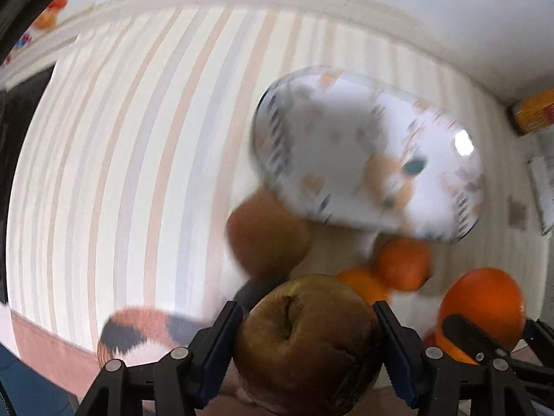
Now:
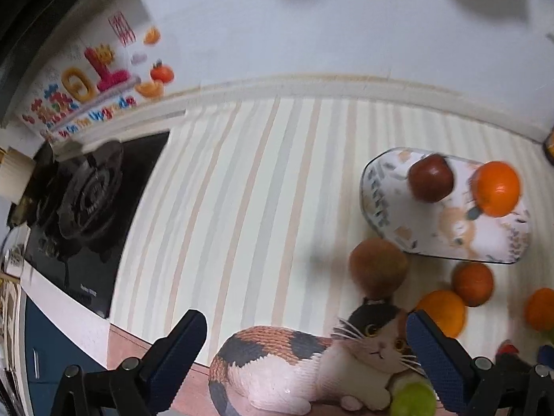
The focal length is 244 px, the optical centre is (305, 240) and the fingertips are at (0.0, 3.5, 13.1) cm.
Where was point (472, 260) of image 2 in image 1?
[404, 229]
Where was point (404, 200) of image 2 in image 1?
[318, 139]
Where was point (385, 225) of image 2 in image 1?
[285, 173]
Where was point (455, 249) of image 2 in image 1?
[383, 213]
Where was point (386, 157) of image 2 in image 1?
[299, 81]
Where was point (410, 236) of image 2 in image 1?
[321, 189]
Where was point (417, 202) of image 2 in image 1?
[337, 144]
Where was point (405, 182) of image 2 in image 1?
[323, 116]
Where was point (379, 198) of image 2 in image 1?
[281, 135]
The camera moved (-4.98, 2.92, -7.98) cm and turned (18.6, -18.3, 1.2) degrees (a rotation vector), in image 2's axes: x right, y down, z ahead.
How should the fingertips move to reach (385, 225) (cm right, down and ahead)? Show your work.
In image 1: (285, 173)
Lens distortion: small
With the camera's turn undone = (285, 173) rotated by (-18.6, 18.3, -1.2) degrees = (364, 253)
Parallax in y = 253 - 225 = 28 px
Pixels from centre = 253 - 240 = 13 px
Depth = (focal length · move down - pixels from centre · move ahead) / parallax = (244 · 2.92 - 13 · (-7.98)) / 28 = (712.48 - (-103.74)) / 28 = 816.22 / 28 = 29.2 cm
Right of the camera ≈ 9.9 cm
Down from the camera ≈ -1.9 cm
Offset = (right, down, depth) - fingertips = (9.9, -1.9, 29.2) - (0.0, 3.5, 13.1) = (9.9, -5.4, 16.1) cm
Between the fingers? no
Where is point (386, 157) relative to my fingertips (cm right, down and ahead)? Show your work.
In image 1: (299, 81)
Lens distortion: too large to triangulate
Depth by eye ≈ 31.7 cm
Right of the camera ≈ 11.4 cm
Down from the camera ≈ -11.7 cm
Offset = (right, down, depth) - fingertips = (11.4, -11.7, 31.7) - (0.0, 3.5, 13.1) = (11.4, -15.2, 18.6) cm
Between the fingers? no
